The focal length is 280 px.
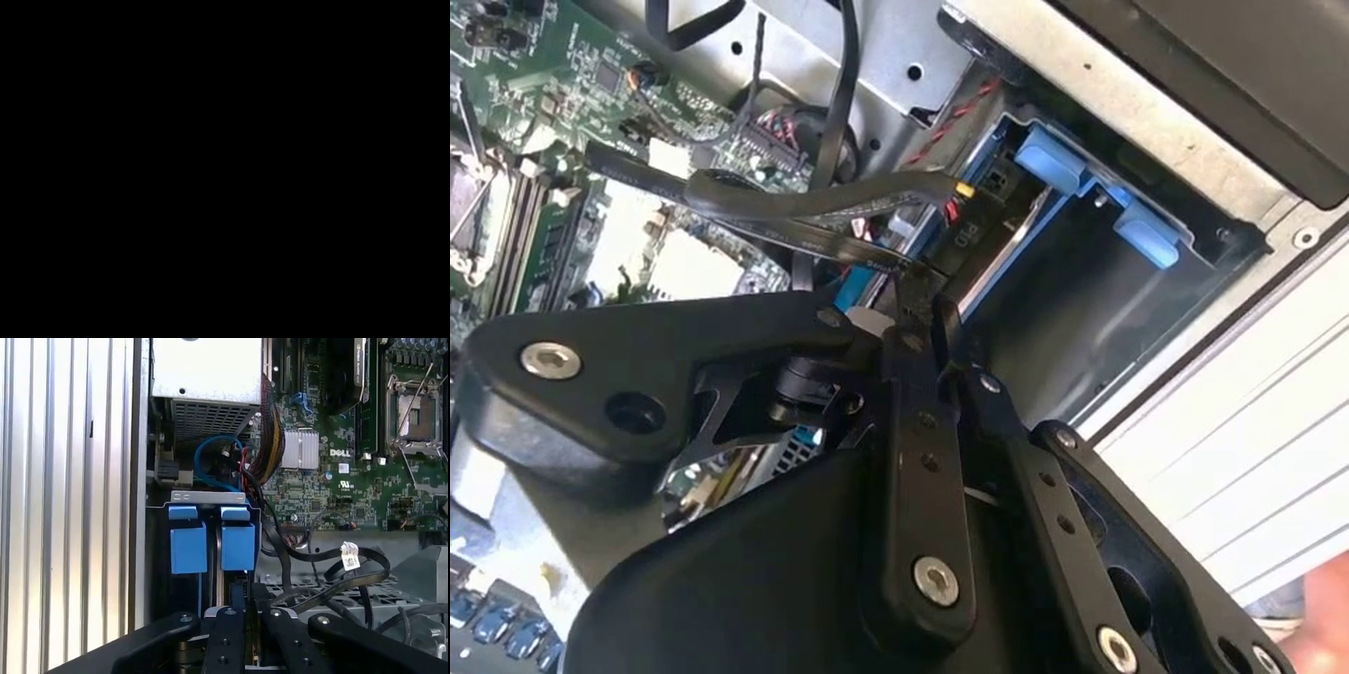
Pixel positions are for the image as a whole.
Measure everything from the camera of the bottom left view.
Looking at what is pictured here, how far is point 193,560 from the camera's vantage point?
0.162 metres

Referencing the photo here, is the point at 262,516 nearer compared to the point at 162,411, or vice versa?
the point at 162,411

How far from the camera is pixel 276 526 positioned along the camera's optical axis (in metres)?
0.307

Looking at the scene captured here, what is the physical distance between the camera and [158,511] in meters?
0.163

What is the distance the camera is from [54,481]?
29.4 centimetres

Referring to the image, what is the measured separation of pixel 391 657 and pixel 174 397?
14.9 cm

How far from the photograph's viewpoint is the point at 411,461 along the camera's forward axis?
0.340 metres

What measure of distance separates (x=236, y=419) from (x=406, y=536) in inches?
11.59

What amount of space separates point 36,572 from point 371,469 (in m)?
0.397

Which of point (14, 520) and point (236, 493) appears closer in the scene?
point (236, 493)

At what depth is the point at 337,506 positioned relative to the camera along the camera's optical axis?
324 mm

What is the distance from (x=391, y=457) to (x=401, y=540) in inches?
4.15

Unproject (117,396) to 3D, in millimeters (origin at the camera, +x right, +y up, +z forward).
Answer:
(-120, 126, 307)

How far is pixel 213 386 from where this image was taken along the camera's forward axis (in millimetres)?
155

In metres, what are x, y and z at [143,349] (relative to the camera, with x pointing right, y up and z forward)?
(-0.043, 0.084, 0.144)

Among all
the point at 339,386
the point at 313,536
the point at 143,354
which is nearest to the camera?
the point at 143,354

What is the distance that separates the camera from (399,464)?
0.337 m

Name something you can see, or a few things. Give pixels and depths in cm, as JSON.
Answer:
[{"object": "grey metal cage", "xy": [209, 497], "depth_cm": 16.4}, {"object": "white tag", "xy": [347, 558], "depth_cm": 20.6}]
